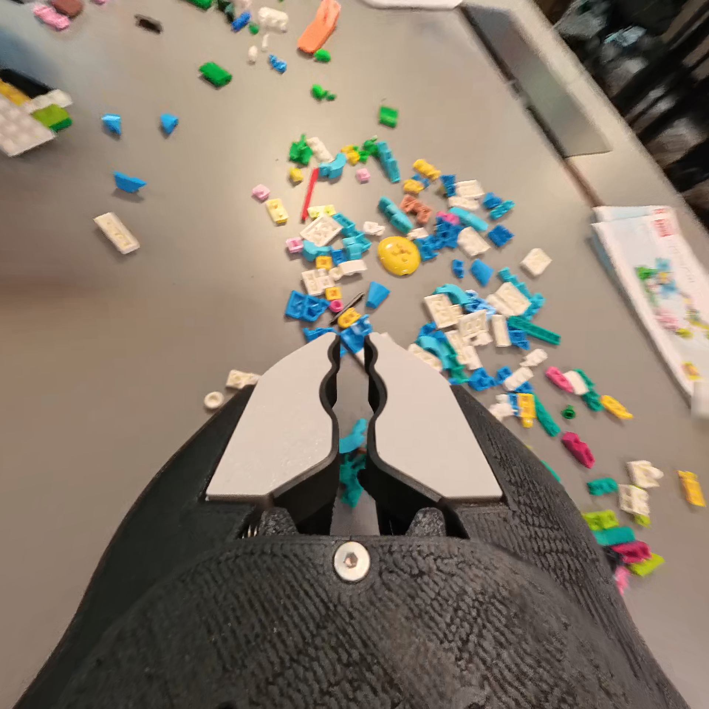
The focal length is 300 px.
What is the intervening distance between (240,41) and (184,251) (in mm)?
207

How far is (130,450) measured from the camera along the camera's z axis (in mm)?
134

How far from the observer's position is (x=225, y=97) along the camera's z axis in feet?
0.717

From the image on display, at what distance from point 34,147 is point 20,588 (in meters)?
0.217

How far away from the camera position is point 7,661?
4.09 inches

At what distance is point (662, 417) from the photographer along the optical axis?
0.240 m

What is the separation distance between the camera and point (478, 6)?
0.390 metres

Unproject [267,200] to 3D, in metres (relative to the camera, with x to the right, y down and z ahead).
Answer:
(-0.058, -0.104, 0.200)

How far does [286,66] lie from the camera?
0.243 metres

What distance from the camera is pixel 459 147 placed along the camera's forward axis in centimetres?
28.0

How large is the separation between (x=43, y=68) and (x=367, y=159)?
212 millimetres

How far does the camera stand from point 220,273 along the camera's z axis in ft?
0.571

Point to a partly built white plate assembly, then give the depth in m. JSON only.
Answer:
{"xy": [23, 122], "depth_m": 0.162}

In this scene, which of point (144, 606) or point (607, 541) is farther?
point (607, 541)

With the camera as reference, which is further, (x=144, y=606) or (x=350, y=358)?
(x=350, y=358)

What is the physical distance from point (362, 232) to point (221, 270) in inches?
3.77

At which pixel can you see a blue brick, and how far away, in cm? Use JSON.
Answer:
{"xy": [356, 330], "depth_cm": 18.5}

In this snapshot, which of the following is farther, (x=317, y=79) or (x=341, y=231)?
(x=317, y=79)

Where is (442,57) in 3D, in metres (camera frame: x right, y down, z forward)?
(0.096, -0.324, 0.324)
